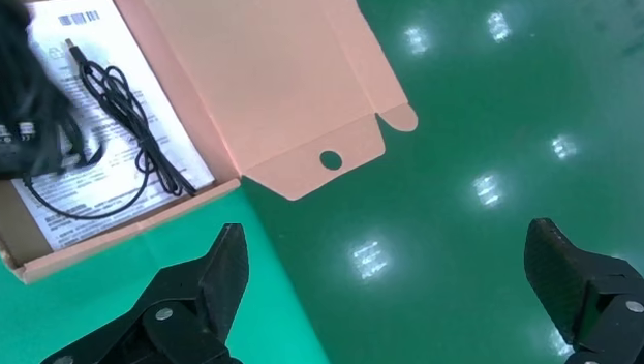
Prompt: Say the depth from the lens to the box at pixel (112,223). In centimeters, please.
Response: 40.0 cm.

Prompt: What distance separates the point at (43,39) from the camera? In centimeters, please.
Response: 42.2 cm.

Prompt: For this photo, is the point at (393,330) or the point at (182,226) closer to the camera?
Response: The point at (182,226).

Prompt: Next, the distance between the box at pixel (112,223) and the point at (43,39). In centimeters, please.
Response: 17.4 cm.

